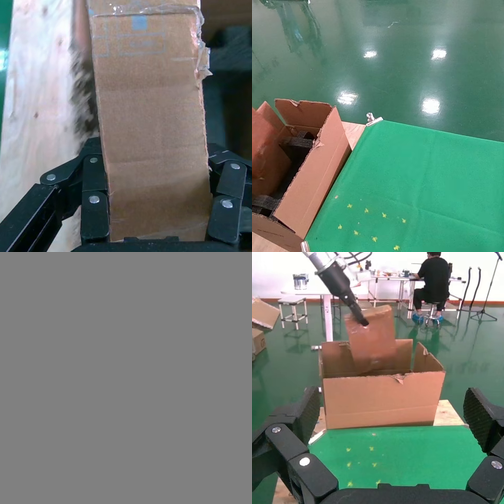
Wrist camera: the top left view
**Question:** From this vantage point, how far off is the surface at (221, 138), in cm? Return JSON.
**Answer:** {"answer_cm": 46.6}

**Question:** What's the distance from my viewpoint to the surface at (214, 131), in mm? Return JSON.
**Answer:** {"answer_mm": 468}

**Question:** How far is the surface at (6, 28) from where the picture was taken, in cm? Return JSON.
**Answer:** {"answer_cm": 48.0}

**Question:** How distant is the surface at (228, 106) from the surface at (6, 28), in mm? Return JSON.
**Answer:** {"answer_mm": 456}

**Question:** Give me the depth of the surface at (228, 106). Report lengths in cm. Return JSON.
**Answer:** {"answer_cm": 46.6}

